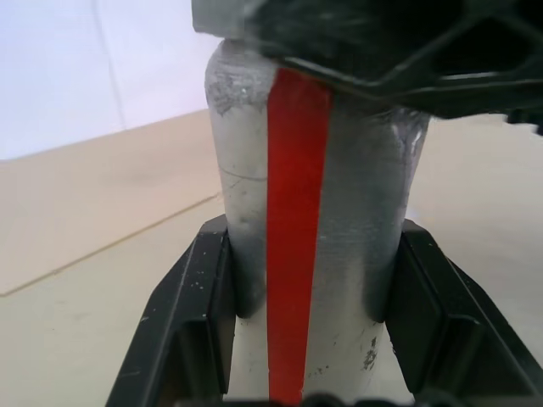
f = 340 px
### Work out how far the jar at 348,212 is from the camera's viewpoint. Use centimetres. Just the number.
6.2

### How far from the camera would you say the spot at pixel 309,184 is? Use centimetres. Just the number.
5.9

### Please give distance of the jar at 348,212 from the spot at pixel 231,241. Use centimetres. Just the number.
2.8

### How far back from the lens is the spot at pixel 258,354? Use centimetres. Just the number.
8.4

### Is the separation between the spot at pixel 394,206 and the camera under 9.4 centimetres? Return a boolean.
true

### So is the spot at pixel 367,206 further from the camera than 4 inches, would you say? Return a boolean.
false

